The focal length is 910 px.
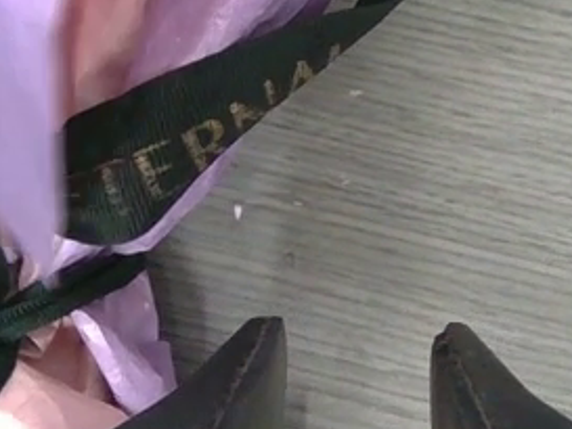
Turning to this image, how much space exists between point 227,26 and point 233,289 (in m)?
0.07

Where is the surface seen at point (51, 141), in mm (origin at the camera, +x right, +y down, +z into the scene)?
(-37, -12, 150)

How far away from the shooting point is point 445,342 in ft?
0.43

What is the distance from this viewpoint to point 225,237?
202mm

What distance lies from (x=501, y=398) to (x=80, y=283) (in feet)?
0.33

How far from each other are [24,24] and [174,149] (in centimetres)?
3.0

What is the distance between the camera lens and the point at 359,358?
203 millimetres

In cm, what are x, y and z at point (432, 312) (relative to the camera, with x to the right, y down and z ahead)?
(3.3, 2.2, 19.7)

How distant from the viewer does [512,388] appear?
10.9cm

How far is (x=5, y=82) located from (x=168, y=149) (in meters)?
0.03

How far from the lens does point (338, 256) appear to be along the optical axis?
0.20 m

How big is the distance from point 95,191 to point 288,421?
0.08 m

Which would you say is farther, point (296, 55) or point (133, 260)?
point (133, 260)

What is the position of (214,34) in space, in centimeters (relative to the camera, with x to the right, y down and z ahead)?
(-1.1, -2.9, 14.7)

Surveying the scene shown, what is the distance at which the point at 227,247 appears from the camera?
20.3 cm

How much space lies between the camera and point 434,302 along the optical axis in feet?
0.64

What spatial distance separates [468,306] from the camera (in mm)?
195

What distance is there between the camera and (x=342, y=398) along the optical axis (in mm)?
207

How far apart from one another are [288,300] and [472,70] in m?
0.07
